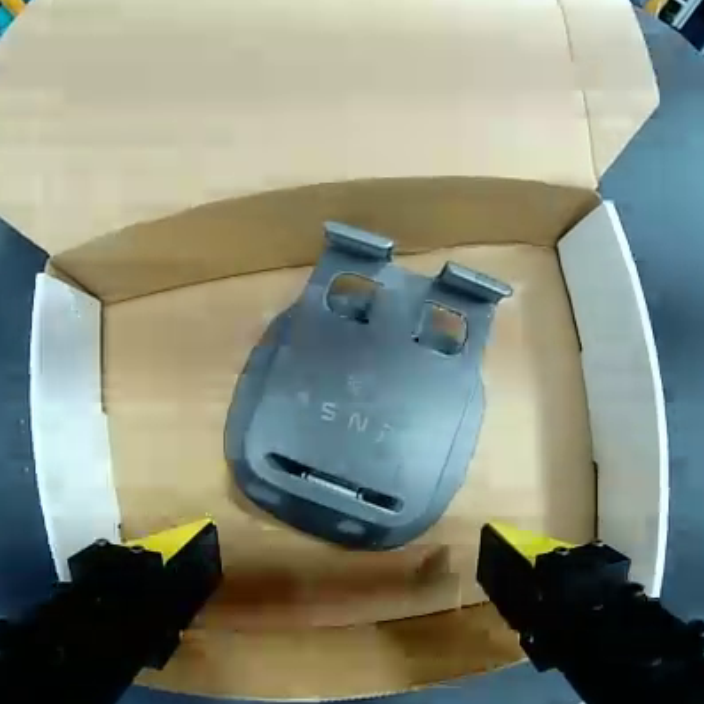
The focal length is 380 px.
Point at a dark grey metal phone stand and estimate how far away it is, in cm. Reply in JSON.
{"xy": [359, 422], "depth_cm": 10.2}
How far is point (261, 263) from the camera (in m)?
0.120
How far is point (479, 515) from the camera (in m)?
0.119
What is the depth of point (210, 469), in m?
0.120
